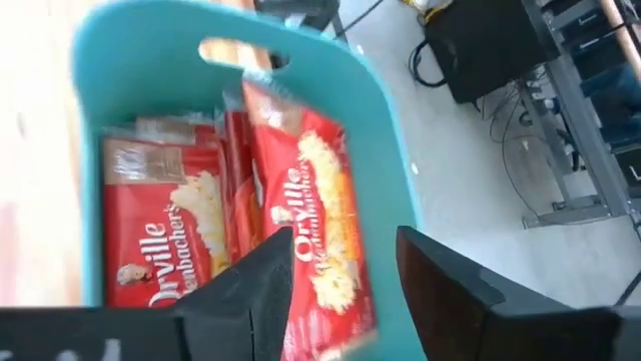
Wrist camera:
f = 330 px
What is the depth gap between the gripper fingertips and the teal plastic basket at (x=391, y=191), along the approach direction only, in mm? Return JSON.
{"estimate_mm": 117}

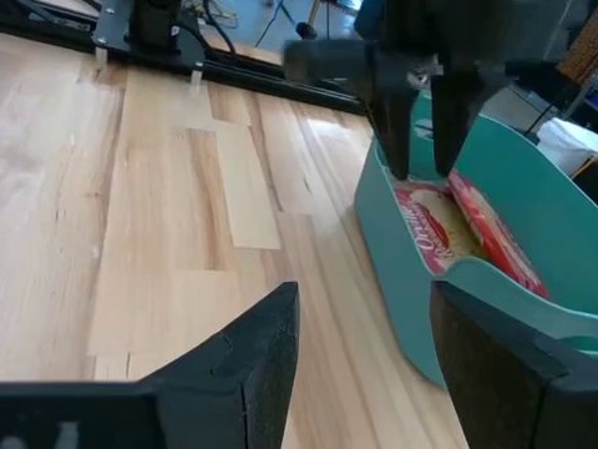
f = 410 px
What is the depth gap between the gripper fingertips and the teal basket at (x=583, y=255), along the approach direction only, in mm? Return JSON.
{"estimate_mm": 226}

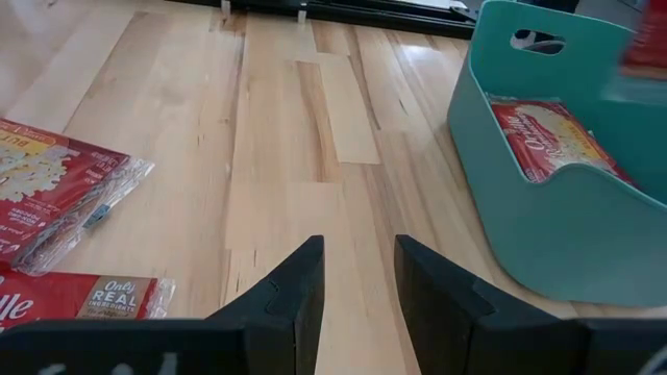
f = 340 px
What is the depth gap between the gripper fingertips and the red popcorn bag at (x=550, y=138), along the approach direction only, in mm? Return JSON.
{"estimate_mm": 211}

